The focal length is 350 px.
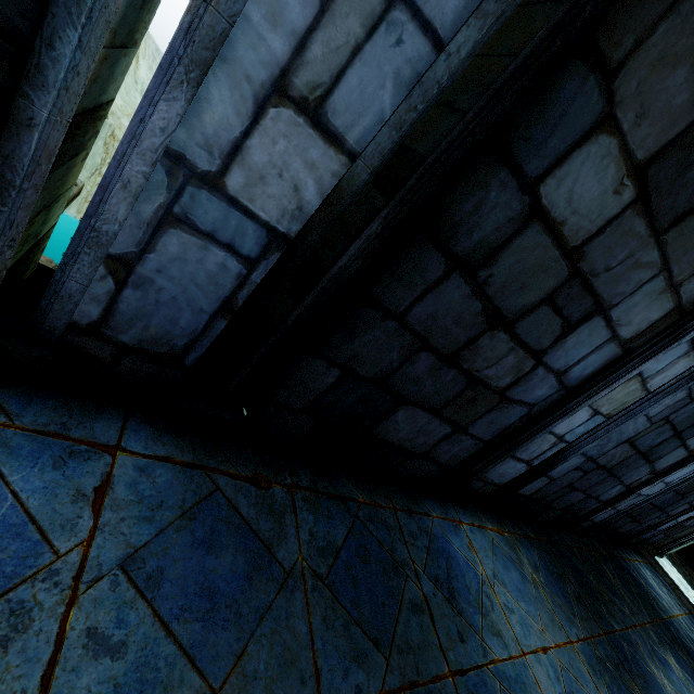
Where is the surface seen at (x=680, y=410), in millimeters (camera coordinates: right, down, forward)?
(3741, 712, 3893)

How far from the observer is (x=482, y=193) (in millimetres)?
1659

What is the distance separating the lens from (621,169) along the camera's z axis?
69.2 inches

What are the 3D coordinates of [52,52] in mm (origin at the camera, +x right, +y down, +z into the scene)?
(-873, -873, 1029)

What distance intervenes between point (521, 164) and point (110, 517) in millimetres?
2403

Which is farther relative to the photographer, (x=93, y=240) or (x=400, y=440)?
(x=400, y=440)

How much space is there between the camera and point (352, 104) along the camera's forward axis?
4.28 feet

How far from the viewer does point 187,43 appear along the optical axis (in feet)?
3.61

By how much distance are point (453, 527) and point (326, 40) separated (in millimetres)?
3728

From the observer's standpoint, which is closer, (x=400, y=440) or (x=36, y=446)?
(x=36, y=446)

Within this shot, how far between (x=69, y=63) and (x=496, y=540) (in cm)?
477

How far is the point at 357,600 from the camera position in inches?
80.4

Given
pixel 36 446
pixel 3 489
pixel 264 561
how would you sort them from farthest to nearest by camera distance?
pixel 264 561
pixel 36 446
pixel 3 489

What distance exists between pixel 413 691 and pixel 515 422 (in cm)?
212

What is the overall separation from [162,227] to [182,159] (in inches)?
11.2

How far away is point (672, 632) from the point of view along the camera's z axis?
6.08 m

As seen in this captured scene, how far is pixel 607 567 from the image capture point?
6.06 meters

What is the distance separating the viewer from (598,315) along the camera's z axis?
244cm

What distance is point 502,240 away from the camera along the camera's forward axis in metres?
1.86

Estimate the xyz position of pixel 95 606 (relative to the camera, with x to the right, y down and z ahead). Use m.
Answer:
(-0.91, 0.94, 1.26)

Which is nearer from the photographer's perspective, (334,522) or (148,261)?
(148,261)

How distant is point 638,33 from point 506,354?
1714 millimetres

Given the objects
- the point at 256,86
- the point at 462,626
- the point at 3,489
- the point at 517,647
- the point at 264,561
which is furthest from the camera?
the point at 517,647
